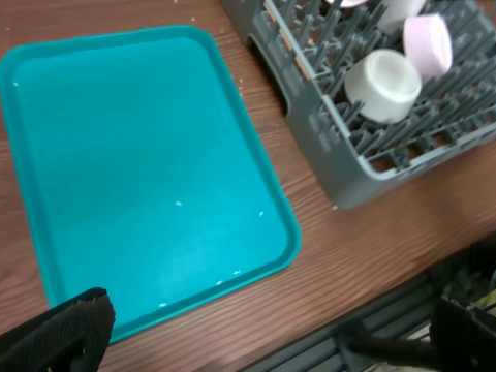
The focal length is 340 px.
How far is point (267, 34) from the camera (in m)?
0.511
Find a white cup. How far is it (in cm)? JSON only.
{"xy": [382, 79], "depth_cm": 49.0}
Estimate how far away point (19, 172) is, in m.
0.398
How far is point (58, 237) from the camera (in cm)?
39.1
